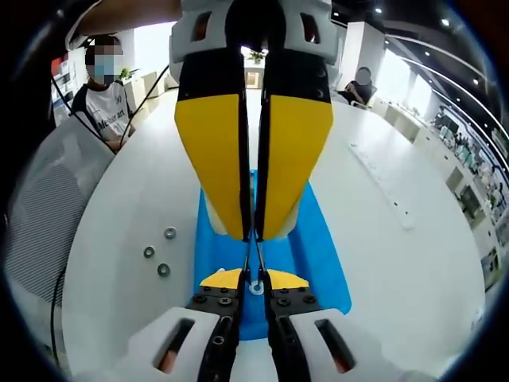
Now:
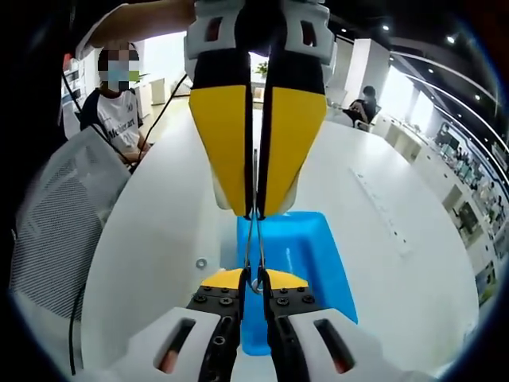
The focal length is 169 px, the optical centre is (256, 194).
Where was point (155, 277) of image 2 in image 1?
[126, 258]
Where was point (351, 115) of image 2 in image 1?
[347, 96]
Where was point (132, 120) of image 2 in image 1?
[122, 111]
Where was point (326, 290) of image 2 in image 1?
[314, 274]
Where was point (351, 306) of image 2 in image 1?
[345, 291]
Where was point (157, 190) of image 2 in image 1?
[136, 171]
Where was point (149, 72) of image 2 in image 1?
[139, 66]
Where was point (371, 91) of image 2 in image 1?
[367, 73]
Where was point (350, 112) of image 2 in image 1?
[345, 93]
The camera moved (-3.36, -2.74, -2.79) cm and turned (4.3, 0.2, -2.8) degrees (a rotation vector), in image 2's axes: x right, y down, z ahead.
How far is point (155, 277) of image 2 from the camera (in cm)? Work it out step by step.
Same point in image 1: (126, 258)
Lens distortion: too large to triangulate
Depth by eye ≈ 17.7 cm
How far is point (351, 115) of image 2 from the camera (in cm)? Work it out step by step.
Same point in image 1: (347, 96)
Lens distortion: too large to triangulate
Depth by eye ≈ 184.4 cm
